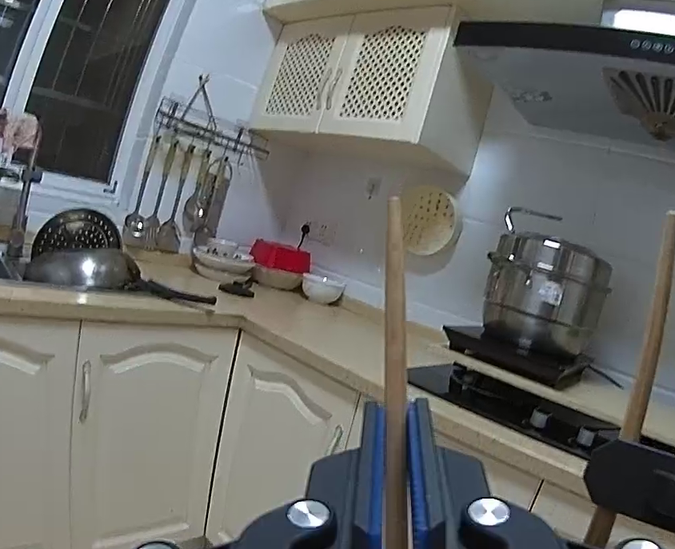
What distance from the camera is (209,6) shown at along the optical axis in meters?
1.49

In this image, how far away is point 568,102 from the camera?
112.7cm

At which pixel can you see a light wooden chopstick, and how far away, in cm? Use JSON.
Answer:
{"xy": [395, 318], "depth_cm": 14.2}

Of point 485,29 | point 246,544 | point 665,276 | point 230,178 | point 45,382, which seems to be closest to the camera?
point 246,544

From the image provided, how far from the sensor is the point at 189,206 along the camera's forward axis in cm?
165.6

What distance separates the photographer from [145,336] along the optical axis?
104.1 cm

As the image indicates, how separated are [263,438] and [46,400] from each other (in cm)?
52.9

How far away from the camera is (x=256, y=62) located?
170.0 cm

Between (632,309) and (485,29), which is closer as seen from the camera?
(485,29)

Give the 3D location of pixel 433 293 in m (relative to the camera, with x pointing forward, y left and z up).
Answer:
(1.541, -0.302, -0.059)

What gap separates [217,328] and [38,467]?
0.56m

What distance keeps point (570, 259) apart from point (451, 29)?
0.73m

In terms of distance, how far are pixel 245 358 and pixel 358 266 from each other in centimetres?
66.1

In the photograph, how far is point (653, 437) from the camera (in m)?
0.71

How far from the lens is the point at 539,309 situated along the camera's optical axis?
959mm

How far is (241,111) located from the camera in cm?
172.1

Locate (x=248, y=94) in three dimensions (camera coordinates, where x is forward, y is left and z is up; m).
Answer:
(1.718, 0.339, 0.660)

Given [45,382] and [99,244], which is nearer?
[45,382]
